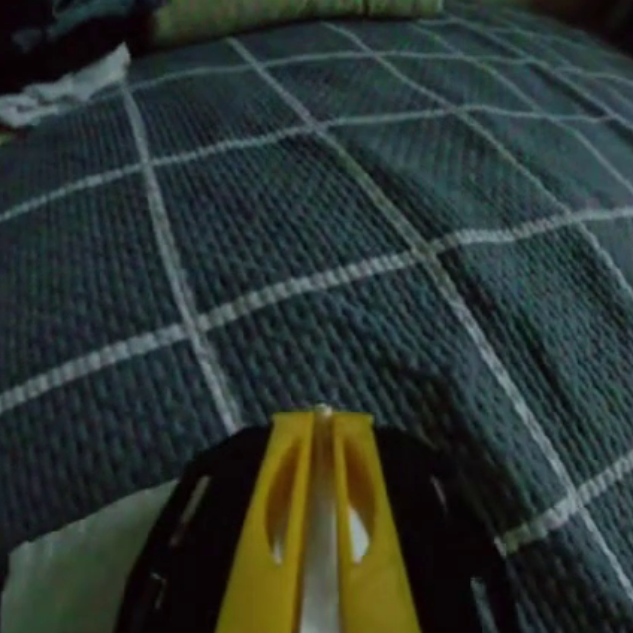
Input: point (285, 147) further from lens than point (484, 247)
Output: Yes.
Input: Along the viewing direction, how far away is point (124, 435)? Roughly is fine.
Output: ~24 cm.
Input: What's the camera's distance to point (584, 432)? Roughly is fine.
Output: ~26 cm.
